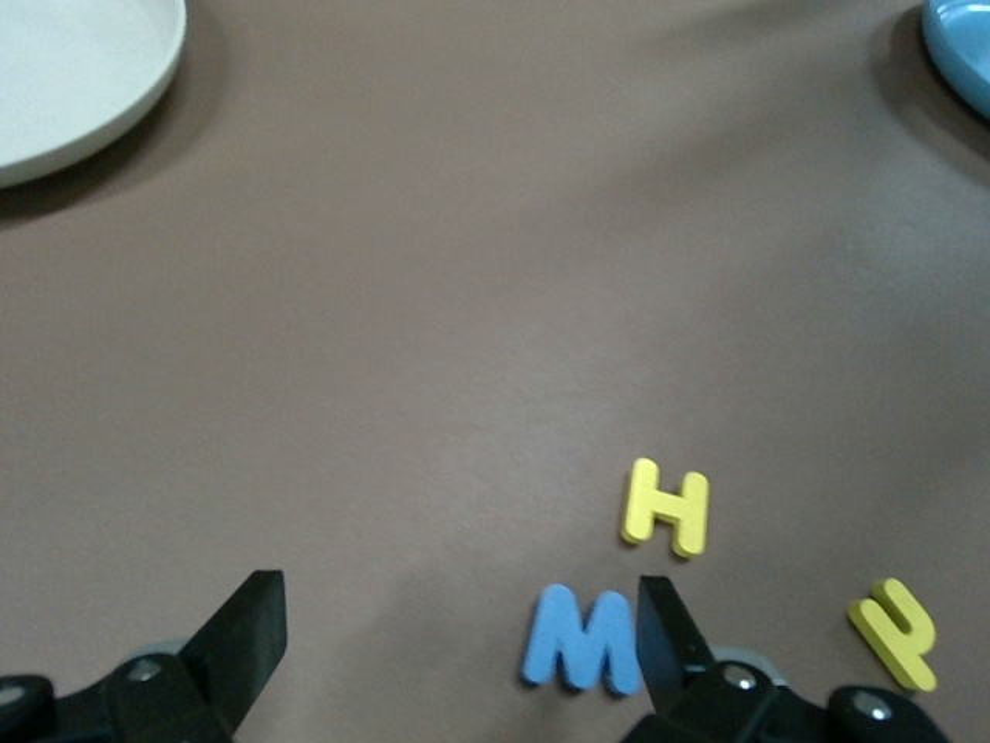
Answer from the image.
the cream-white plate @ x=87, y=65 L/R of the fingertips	left
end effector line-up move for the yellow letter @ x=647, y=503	right 6.5 cm, up 1.0 cm
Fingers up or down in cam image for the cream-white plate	up
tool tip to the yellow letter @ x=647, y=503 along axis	6.0 cm
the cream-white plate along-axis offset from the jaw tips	14.1 cm
